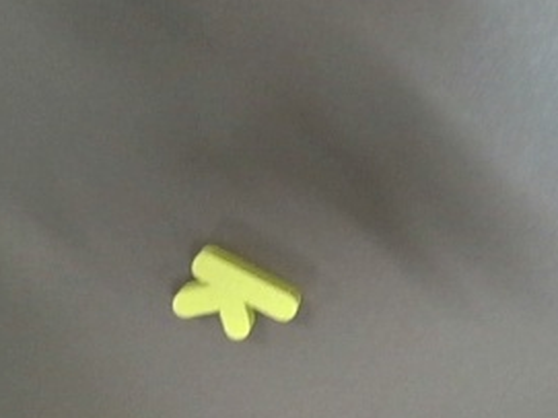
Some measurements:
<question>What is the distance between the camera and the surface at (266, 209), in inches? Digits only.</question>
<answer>9.3</answer>
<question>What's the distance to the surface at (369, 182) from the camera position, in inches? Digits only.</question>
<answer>9.0</answer>
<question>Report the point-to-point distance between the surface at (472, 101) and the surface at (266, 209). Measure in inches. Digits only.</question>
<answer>2.6</answer>
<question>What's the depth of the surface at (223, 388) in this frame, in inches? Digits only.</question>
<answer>10.0</answer>
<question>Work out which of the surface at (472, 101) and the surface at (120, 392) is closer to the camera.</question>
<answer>surface at (472, 101)</answer>
